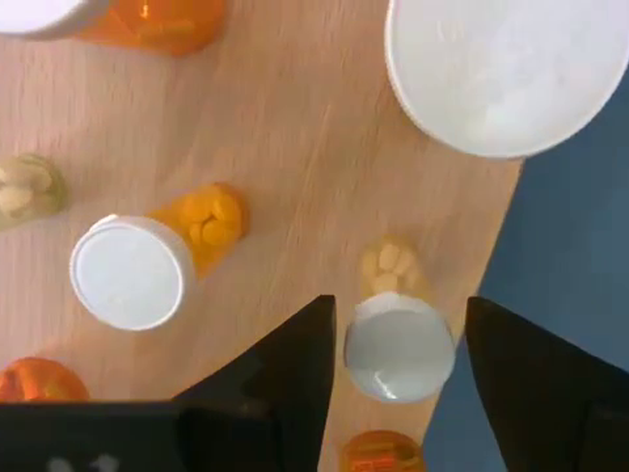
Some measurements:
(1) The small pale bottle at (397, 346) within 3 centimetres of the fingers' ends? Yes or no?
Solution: yes
